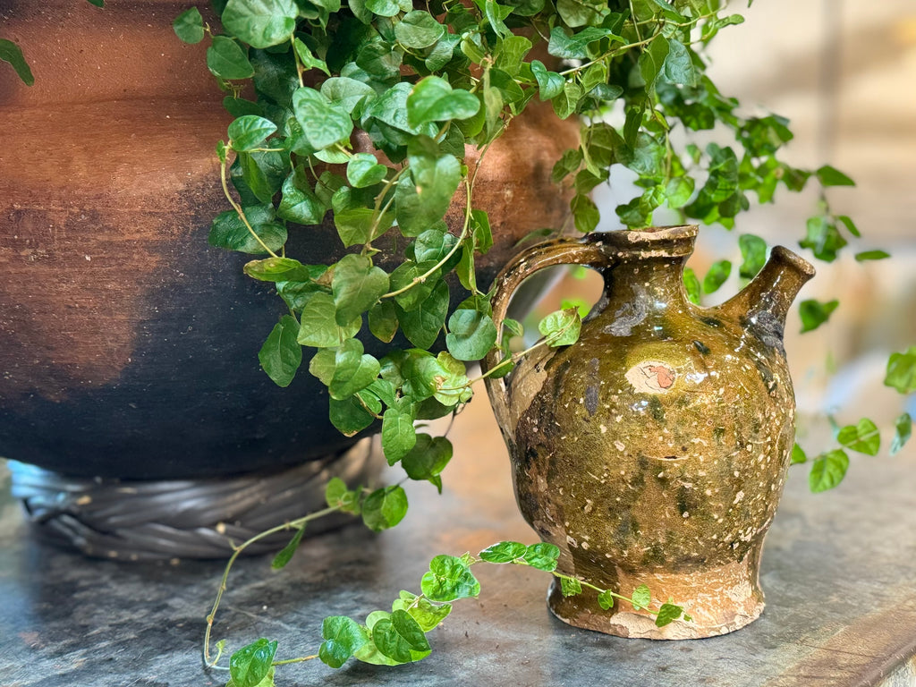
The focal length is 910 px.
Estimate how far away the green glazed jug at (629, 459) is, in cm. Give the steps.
Endpoints: (660, 228), (660, 640)
Real span ~ 26.4 cm
Span in the image = 640 - 228 = 412 px
Distance = focal length * real span / span in the image = 910 * 26.4 / 412 = 58.3 cm
